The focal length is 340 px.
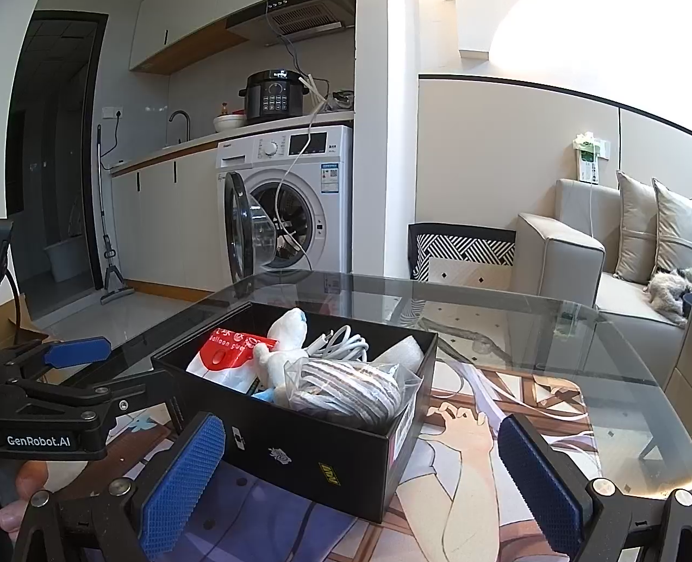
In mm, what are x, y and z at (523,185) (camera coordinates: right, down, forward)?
(832, -480, 1388)

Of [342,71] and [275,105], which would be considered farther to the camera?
[342,71]

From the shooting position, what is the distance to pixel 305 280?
25.99 inches

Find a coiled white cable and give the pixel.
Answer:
(341, 347)

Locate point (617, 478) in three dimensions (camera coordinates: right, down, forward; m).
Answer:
(0.203, 0.139, 0.152)

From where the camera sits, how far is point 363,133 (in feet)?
3.663

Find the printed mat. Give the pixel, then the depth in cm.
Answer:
[482, 491], 17.1 cm

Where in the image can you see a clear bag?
(346,393)

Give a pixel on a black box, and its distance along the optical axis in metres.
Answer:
(303, 453), 0.161 metres

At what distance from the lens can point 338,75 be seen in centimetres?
160.1

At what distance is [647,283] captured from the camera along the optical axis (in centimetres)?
94.7

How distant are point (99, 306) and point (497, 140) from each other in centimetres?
256.3

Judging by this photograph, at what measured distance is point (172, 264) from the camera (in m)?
1.812

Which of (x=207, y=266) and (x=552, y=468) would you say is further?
(x=207, y=266)

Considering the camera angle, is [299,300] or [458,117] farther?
[458,117]

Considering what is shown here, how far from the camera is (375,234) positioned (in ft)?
3.981

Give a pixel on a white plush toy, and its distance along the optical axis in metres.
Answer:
[286,339], 0.229 metres

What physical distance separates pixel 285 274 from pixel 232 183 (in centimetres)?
52.4

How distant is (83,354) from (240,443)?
0.148 metres

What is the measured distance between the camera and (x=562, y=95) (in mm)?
1173

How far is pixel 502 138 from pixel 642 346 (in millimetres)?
1121

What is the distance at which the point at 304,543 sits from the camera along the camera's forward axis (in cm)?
14.3
